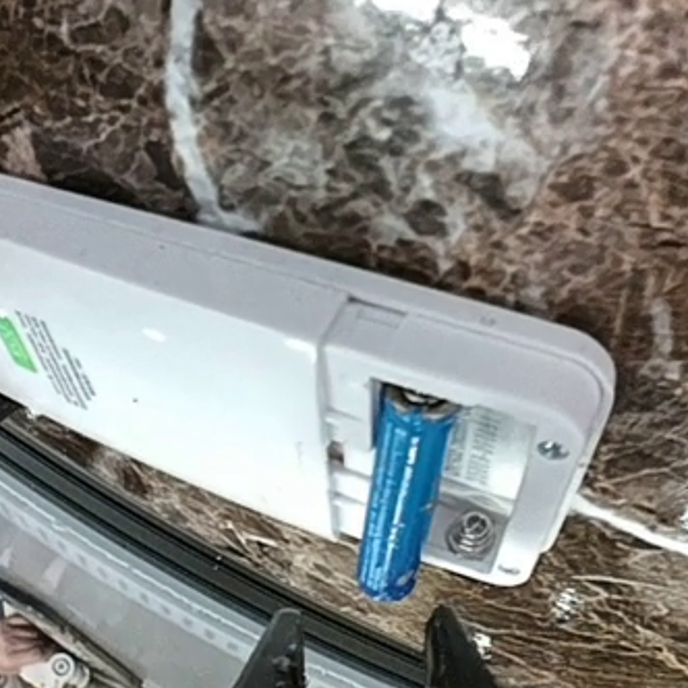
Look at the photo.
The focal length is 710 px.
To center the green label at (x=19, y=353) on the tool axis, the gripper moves 0.065 m left and 0.021 m up.
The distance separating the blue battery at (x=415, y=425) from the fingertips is 0.034 m.
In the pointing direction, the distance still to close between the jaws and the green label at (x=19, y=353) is 0.042 m.
